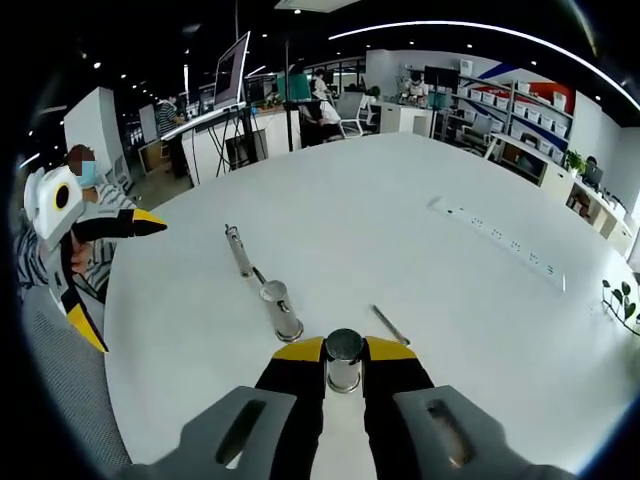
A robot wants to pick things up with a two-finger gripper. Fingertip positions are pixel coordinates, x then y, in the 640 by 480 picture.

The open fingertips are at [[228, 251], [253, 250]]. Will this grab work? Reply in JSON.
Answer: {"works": true}

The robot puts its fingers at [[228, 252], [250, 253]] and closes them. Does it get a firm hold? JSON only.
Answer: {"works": true}

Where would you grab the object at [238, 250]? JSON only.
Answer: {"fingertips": [[225, 258], [253, 246]]}

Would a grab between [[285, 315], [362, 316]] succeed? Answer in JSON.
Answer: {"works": false, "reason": "finger_hits_object"}

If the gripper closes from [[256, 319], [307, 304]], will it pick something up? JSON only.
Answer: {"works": true}

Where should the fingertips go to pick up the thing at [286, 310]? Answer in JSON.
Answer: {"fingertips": [[254, 314], [310, 309]]}

